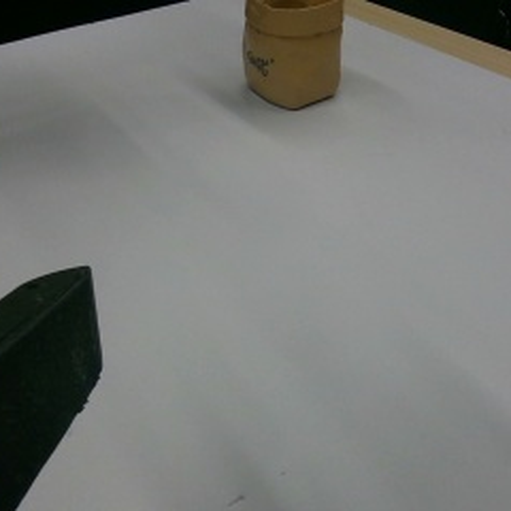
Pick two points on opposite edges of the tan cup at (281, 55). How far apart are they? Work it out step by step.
Physical size ≈ 7.4 cm
Opposite edges: (243, 55), (339, 55)
Size in the image = 339 − 243 = 96 px
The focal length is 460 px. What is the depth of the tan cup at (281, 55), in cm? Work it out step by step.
Distance from the camera = focal length × physical size ÷ size in the image = 460 × 7.4 ÷ 96 = 35.5 cm
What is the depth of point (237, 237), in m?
0.265
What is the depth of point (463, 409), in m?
0.187
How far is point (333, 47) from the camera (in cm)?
34.7
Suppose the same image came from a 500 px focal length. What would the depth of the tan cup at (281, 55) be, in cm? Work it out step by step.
Distance from the camera = focal length × physical size ÷ size in the image = 500 × 7.4 ÷ 96 = 38.5 cm
